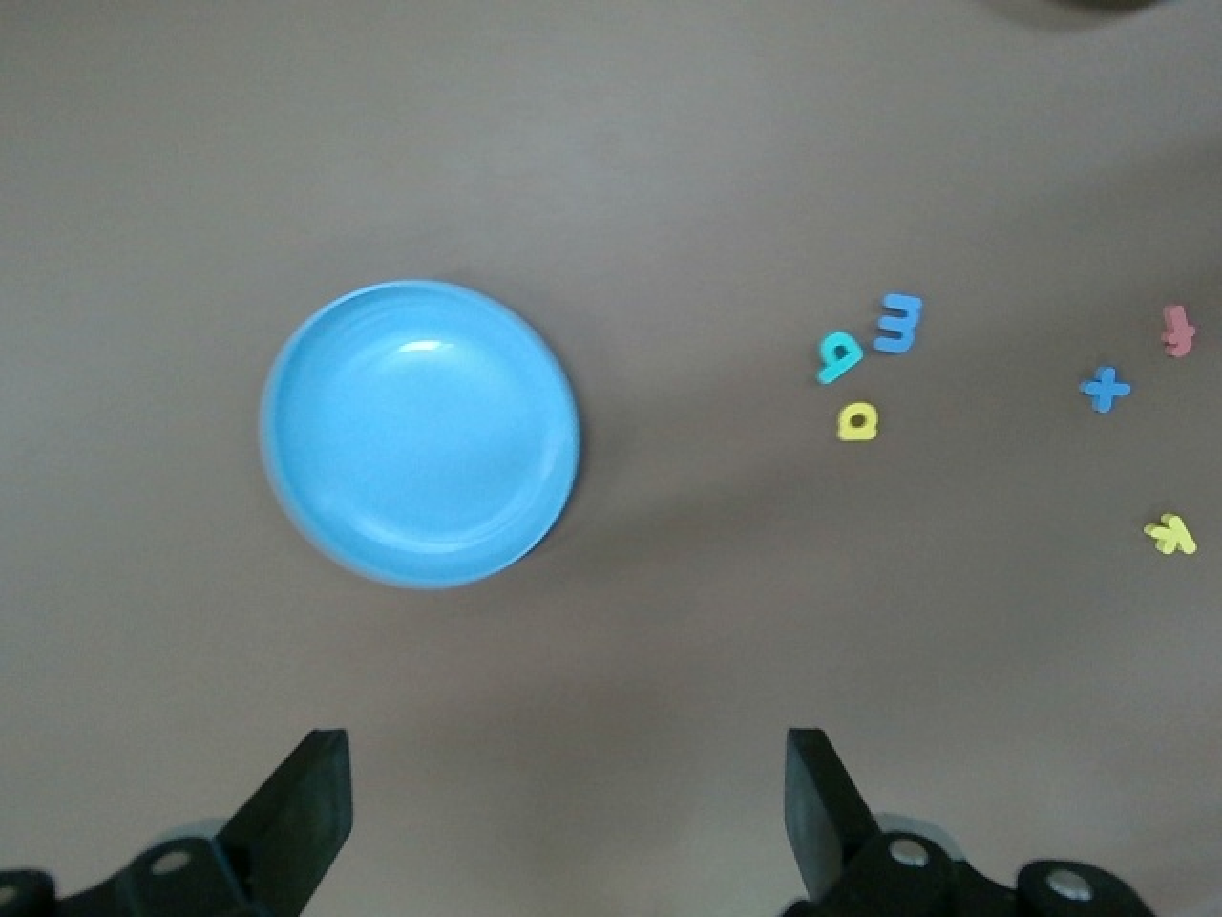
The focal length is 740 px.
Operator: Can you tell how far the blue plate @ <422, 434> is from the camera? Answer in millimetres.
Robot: 482 mm or so.
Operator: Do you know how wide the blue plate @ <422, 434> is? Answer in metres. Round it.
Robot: It's about 0.20 m across.
